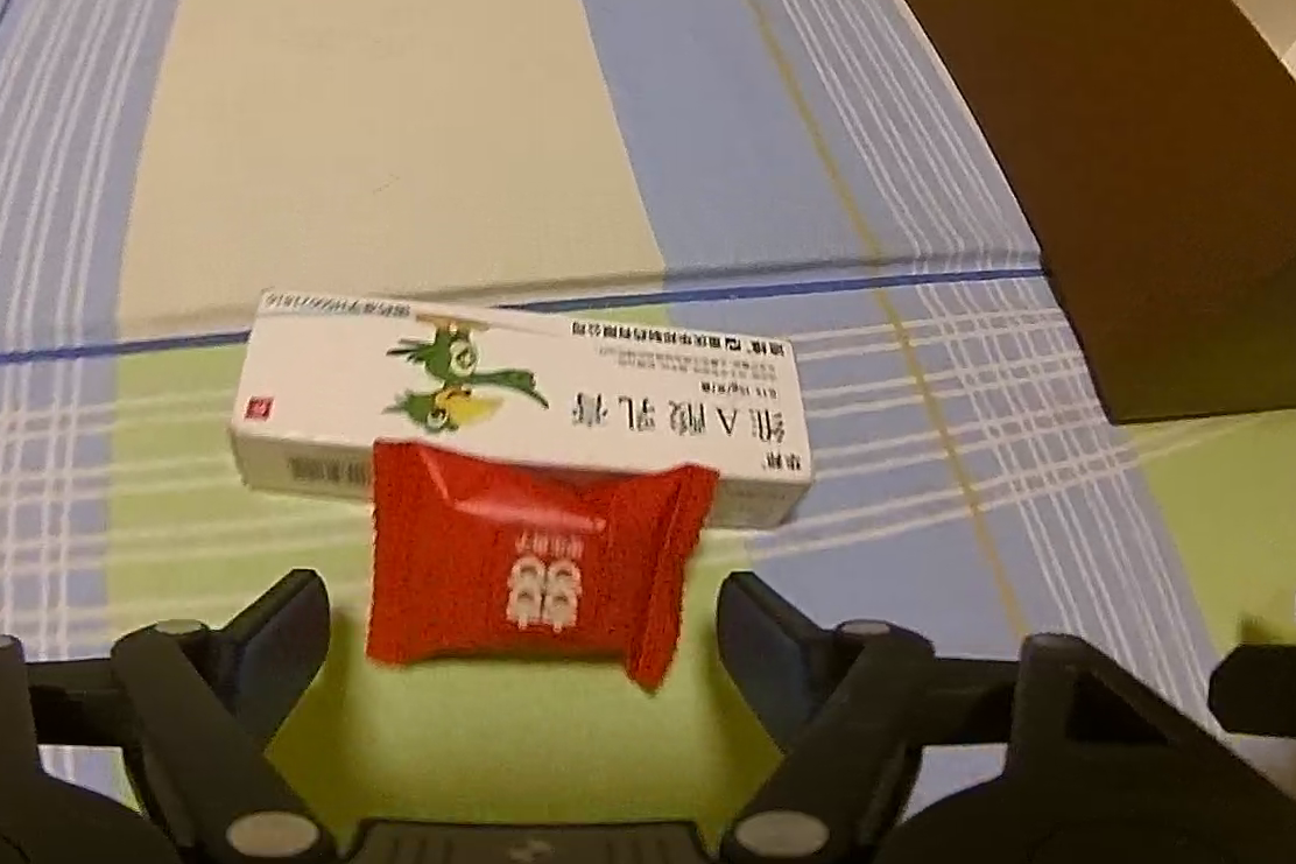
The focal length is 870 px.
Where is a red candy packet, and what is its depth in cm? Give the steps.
Location: (494, 559)
Endpoints: (374, 553), (682, 578)
Size in the image = √((682 - 374)² + (578 - 553)²) = 309 px
Actual size ≈ 6.1 cm
Distance = focal length × actual size / size in the image = 870 × 6.1 / 309 = 17.2 cm
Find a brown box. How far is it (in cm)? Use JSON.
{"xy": [1239, 153], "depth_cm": 17.1}
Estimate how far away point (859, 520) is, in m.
0.205
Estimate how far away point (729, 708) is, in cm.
17.7
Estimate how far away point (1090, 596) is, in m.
0.200
